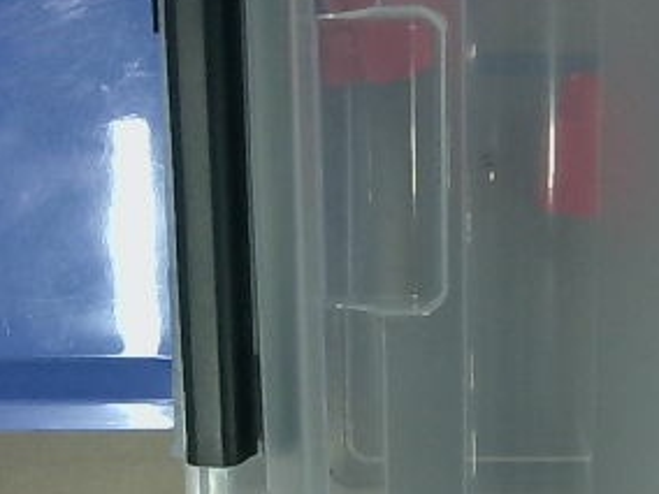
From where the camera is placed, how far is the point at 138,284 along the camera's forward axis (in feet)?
1.566

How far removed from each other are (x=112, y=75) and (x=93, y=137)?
0.028m

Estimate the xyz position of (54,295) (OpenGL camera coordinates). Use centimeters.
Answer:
(-12.1, -2.2, -47.9)

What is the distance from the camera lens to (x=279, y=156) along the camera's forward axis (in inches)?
11.64

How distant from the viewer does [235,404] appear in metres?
0.305

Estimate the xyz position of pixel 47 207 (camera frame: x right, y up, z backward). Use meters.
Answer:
(-0.122, 0.017, -0.473)

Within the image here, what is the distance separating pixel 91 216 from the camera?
0.473 metres

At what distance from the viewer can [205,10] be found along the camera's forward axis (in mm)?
285

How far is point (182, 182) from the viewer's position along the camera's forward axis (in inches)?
11.52

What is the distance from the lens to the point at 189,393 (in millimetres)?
306

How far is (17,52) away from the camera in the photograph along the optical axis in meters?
0.462

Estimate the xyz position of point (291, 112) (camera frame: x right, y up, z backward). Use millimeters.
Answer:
(-10, 36, -294)

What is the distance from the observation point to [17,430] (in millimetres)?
470

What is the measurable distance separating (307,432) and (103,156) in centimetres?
20.9
